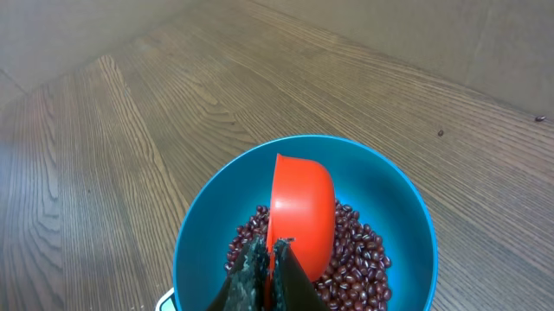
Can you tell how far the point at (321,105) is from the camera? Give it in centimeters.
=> 40.7cm
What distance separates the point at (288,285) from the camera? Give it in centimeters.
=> 6.4cm
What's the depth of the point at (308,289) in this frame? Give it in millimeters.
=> 62mm
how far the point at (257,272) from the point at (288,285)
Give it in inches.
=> 0.4in
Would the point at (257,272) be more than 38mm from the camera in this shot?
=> yes
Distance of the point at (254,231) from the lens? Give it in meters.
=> 0.249m
